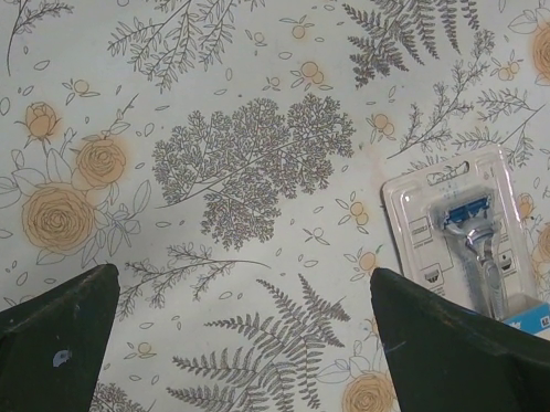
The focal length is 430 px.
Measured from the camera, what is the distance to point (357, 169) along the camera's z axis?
29.4cm

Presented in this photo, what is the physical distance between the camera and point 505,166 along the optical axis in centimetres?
32.5

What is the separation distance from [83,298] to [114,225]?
142mm

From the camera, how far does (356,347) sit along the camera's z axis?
29.8cm

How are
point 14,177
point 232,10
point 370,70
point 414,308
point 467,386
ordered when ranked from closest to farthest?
1. point 467,386
2. point 414,308
3. point 14,177
4. point 232,10
5. point 370,70

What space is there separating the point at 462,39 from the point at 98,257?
0.933ft

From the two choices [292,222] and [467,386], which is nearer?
[467,386]

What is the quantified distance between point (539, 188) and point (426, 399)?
29.0 centimetres

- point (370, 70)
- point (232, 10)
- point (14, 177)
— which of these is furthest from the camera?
point (370, 70)

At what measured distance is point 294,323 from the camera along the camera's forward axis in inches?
11.19

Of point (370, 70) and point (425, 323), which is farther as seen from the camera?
point (370, 70)

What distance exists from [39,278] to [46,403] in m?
0.168

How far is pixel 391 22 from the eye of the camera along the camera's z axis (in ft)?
0.978

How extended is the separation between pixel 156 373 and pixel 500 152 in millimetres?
284

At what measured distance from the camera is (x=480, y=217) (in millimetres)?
310

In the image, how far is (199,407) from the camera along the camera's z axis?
0.268 metres

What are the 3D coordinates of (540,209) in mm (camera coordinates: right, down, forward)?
(201, 3, 339)

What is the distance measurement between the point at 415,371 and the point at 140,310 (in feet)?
0.614

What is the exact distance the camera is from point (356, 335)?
298 millimetres

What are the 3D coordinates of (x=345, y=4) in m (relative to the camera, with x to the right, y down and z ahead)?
(0.045, -0.130, 0.288)

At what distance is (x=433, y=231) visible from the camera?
31.2cm

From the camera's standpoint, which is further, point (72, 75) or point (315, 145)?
point (315, 145)

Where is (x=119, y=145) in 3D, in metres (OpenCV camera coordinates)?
(-0.091, -0.036, 0.250)
